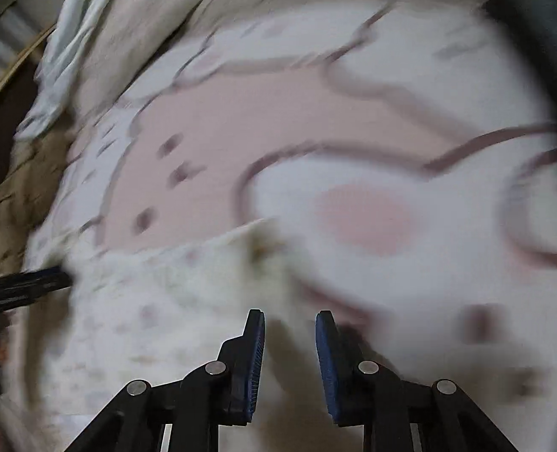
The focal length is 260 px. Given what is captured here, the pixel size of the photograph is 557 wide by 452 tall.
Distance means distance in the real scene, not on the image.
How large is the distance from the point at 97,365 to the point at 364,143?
30.3 cm

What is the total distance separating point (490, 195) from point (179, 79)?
1.305ft

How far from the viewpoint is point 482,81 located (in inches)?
6.58

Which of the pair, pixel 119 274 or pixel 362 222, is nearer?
pixel 362 222

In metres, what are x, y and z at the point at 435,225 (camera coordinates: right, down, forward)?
(0.096, -0.002, 0.141)

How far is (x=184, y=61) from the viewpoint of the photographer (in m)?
0.352

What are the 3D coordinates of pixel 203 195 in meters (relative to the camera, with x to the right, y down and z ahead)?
(-0.062, -0.026, 0.210)

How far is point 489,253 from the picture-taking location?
0.399 ft

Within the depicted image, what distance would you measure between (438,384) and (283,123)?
21.1 centimetres

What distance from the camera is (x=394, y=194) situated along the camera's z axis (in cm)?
15.8

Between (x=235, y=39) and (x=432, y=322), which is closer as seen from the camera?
(x=432, y=322)

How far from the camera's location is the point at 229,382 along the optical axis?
2.87 inches

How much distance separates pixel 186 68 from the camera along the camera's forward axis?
336 millimetres

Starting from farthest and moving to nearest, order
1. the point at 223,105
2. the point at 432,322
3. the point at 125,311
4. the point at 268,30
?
the point at 268,30 > the point at 223,105 > the point at 125,311 > the point at 432,322

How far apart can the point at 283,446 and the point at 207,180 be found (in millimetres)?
206

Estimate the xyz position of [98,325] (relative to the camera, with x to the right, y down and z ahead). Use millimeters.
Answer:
(-176, 90, 197)

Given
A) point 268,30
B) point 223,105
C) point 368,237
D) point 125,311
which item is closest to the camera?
point 368,237

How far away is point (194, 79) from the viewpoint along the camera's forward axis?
12.09 inches

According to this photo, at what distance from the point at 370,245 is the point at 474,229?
70 mm

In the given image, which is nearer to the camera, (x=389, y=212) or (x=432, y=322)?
(x=432, y=322)

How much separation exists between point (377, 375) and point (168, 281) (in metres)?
0.160

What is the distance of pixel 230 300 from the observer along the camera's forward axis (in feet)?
0.520

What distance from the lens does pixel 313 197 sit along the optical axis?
0.579 ft
